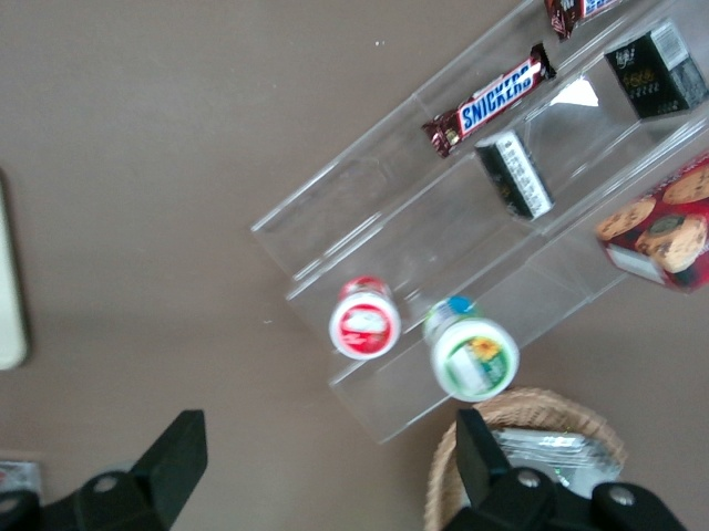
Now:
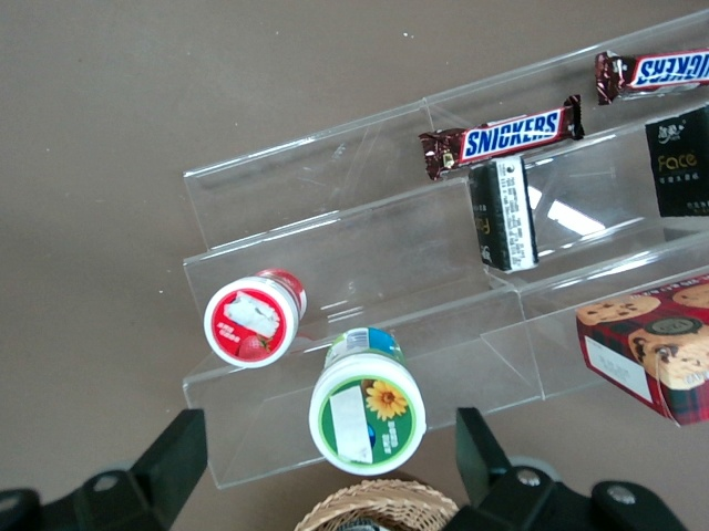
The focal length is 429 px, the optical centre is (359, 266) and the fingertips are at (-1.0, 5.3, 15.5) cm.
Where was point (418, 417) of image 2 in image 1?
[507, 352]
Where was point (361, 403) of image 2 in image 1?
[467, 356]
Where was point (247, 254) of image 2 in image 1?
[330, 275]
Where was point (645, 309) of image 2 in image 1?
[643, 215]
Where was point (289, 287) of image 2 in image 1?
[374, 290]
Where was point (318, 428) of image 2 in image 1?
[447, 381]
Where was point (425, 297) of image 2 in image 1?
[476, 255]
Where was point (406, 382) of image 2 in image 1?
[492, 330]
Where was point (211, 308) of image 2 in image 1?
[334, 328]
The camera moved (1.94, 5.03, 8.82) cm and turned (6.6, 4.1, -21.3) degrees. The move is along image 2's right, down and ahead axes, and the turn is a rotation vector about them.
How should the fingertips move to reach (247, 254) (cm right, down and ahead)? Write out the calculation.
Match in image 1: (330, 275)
Lens distortion: small
Without the rotation = (330, 275) rotated by (-6.6, -4.1, 21.3) degrees = (289, 307)
Shift in y = 307 − 254 = 53 px
Pixels from centre = 307 − 266 = 41 px
Depth = (focal length × move down − pixels from centre × move ahead) ÷ shift = (429 × 5.03 − 41 × 8.82) ÷ 53 = (2157.87 − 361.62) ÷ 53 = 1796.25 ÷ 53 = 33.9 cm
Right of the camera = (x − centre x) × depth ÷ focal length = (247 − 359) × 33.9 ÷ 429 = -8.9 cm
Down from the camera = (y − centre y) × depth ÷ focal length = (254 − 266) × 33.9 ÷ 429 = -0.9 cm
From the fingertips = (right, down, depth) − fingertips = (-8.9, -0.9, 33.9) − (-1.0, 5.3, 15.5) = (-7.9, -6.2, 18.4) cm
If I closed now, would that point be between the fingertips? no
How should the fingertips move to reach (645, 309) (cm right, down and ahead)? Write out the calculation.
Match in image 1: (643, 215)
Lens distortion: small
Without the rotation = (643, 215) rotated by (-6.6, -4.1, 21.3) degrees = (593, 362)
Shift in y = 362 − 309 = 53 px
Pixels from centre = 362 − 266 = 96 px
Depth = (focal length × move down − pixels from centre × move ahead) ÷ shift = (429 × 5.03 − 96 × 8.82) ÷ 53 = (2157.87 − 846.72) ÷ 53 = 1311.15 ÷ 53 = 24.7 cm
Right of the camera ≈ 16.7 cm
Down from the camera ≈ 2.5 cm
From the fingertips = (right, down, depth) − fingertips = (16.7, 2.5, 24.7) − (-1.0, 5.3, 15.5) = (17.7, -2.8, 9.2) cm
If I closed now, would that point be between the fingertips? no
